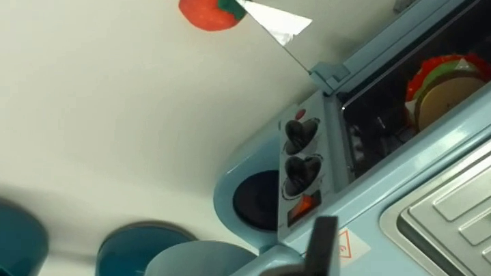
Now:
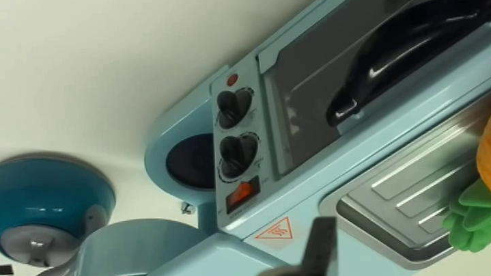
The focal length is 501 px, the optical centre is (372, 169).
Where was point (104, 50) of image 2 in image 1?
[221, 133]
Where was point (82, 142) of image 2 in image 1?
[189, 213]
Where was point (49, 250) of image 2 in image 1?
out of view
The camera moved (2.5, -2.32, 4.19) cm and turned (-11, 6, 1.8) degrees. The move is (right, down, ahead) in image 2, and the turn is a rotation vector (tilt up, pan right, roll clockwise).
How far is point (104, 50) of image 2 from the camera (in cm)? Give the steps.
Same point in image 1: (221, 133)
Lens distortion: small
Corrected for the turn = (221, 133) rotated by (11, -6, -1.8) degrees = (153, 36)
Disparity in x = 153 - 104 = 49 px
Pixels from centre = 153 - 372 = -219 px
Depth = (focal length * move right - pixels from centre * move ahead) / disparity = (501 * 2.5 - (-219) * 4.19) / 49 = (1252.5 - (-917.61)) / 49 = 2170.11 / 49 = 44.3 cm
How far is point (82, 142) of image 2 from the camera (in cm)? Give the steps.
Same point in image 1: (189, 213)
Lens distortion: small
Corrected for the turn = (189, 213) rotated by (11, -6, -1.8) degrees = (127, 123)
Disparity in x = 127 - 82 = 45 px
Pixels from centre = 127 - 372 = -245 px
Depth = (focal length * move right - pixels from centre * move ahead) / disparity = (501 * 2.5 - (-245) * 4.19) / 45 = (1252.5 - (-1026.55)) / 45 = 2279.05 / 45 = 50.6 cm
